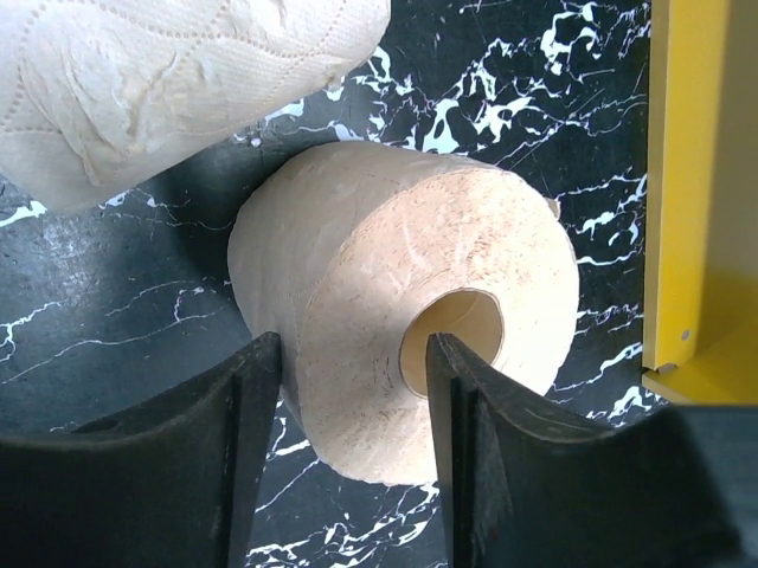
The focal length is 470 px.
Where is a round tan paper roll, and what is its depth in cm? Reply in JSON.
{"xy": [372, 247], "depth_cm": 12.6}
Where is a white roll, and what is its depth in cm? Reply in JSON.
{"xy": [120, 88], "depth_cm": 10.1}
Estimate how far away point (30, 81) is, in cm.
9.1
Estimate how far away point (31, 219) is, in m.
0.181
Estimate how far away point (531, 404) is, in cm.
8.6
